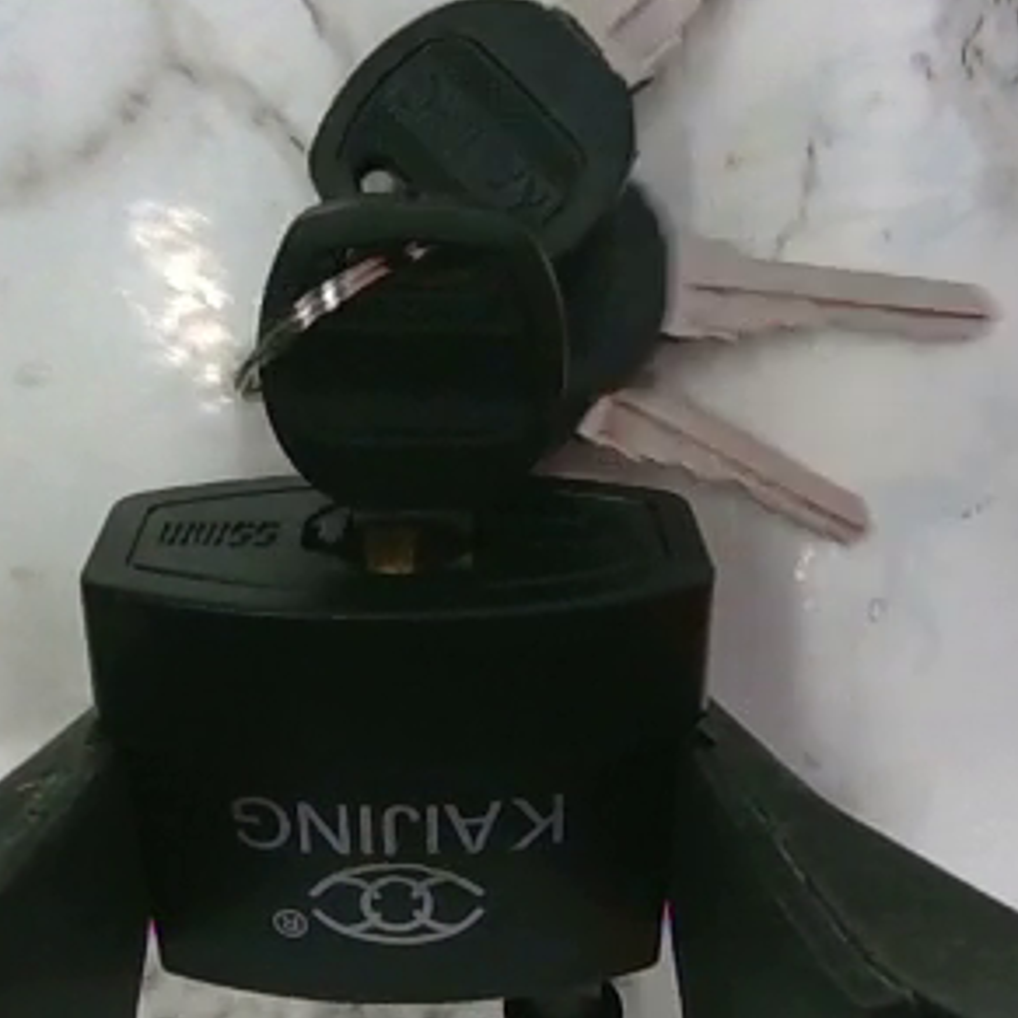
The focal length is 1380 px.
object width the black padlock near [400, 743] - 0.05m
